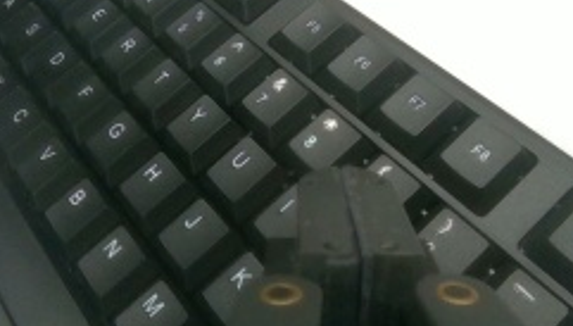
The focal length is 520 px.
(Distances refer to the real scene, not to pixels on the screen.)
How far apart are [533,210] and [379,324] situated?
0.054m

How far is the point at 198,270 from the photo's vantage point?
0.118 m

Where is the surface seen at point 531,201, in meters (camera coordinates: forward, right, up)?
(0.110, 0.053, -0.008)

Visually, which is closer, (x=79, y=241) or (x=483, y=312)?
(x=483, y=312)

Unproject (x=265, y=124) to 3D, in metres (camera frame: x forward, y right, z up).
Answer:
(0.131, -0.005, 0.010)

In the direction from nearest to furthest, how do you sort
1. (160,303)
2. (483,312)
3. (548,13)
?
(483,312), (160,303), (548,13)

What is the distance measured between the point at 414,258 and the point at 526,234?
4.8cm

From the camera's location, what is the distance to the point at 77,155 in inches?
5.74

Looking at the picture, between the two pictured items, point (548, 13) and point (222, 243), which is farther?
point (548, 13)

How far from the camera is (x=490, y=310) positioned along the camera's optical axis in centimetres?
6.4

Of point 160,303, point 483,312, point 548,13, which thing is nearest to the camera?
point 483,312

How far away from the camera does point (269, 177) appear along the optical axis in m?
0.125

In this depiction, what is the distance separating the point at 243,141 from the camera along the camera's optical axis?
0.428ft

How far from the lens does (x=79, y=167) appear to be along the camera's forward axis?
0.460 feet

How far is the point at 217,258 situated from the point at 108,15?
0.300 ft

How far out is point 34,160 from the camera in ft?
0.474

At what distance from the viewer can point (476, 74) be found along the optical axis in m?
0.152

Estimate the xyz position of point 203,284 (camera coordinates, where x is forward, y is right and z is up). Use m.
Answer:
(0.117, -0.019, -0.028)

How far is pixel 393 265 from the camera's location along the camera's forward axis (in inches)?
2.85

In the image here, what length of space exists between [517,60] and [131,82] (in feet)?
0.370

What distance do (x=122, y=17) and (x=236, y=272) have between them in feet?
0.305

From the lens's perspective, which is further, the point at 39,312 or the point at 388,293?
the point at 39,312
